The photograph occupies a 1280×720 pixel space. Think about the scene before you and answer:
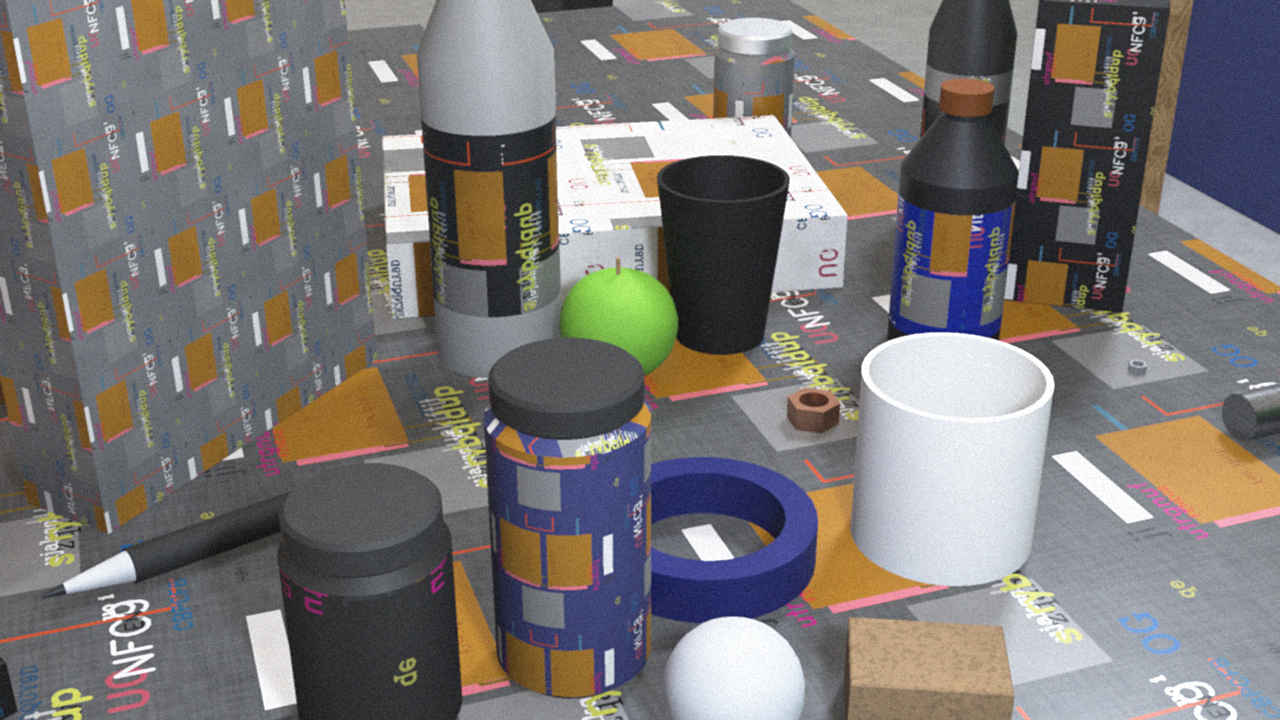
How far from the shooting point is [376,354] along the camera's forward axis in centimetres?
93.1

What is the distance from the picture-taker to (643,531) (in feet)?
2.079

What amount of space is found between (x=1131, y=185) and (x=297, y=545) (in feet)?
1.950

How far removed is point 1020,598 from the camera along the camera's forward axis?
2.360 ft

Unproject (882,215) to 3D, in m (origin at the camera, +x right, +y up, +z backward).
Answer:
(0.178, 0.106, -1.136)

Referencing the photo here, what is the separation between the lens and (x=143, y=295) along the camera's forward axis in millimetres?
751

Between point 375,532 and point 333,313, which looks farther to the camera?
point 333,313

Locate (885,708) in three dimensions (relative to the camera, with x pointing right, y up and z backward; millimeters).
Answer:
(98, -139, -616)

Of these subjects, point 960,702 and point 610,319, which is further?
point 610,319

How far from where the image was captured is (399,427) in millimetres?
861

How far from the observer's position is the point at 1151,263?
1059 millimetres

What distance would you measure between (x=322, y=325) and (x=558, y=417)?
1.076ft

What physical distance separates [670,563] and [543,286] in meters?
0.249

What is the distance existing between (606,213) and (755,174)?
0.110 meters

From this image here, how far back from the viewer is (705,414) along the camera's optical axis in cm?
87.4

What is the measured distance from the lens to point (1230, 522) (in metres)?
0.775

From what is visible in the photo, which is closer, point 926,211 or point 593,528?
point 593,528
